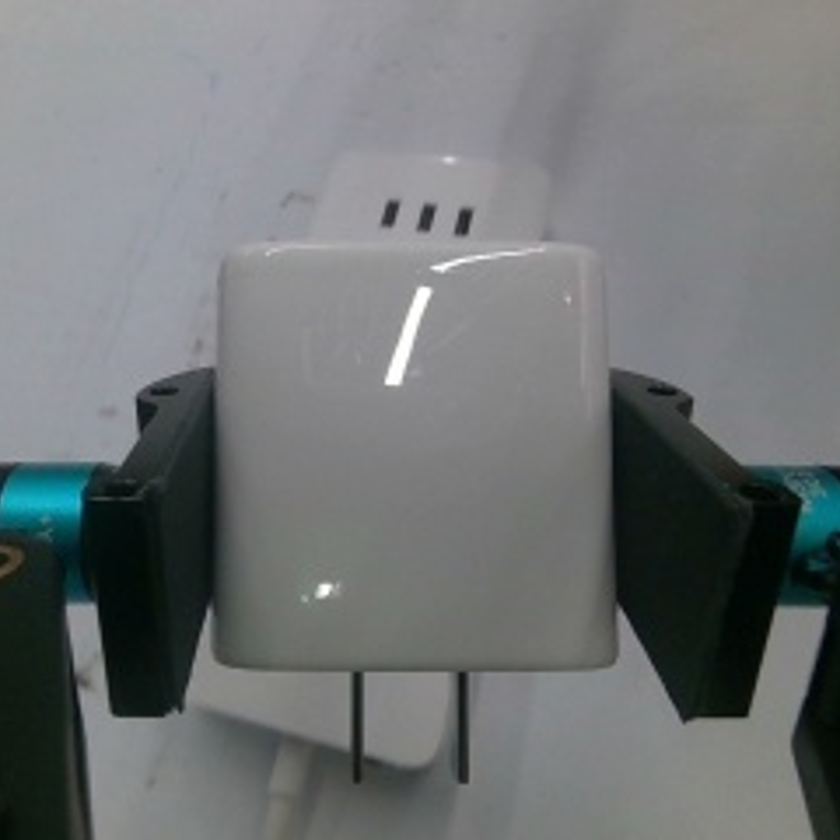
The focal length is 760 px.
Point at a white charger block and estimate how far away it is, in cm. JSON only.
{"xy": [414, 537], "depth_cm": 9.3}
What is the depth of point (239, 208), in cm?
33.7
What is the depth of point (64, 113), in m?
0.381
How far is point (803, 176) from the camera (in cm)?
29.6
